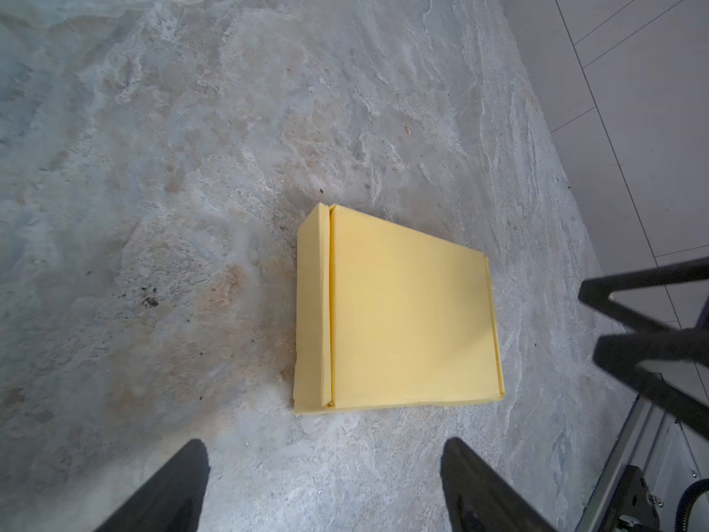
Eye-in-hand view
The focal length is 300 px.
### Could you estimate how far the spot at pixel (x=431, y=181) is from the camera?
30.8 centimetres.

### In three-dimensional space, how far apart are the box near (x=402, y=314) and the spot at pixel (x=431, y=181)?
17.2 centimetres.

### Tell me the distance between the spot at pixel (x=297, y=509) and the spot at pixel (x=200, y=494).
10.6 centimetres.

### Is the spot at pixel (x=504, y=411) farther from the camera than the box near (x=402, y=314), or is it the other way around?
The spot at pixel (x=504, y=411).

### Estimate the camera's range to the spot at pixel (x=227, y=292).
16.7 centimetres.

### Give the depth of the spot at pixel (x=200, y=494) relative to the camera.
7.9 centimetres.

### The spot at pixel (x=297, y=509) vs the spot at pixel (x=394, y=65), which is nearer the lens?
The spot at pixel (x=297, y=509).

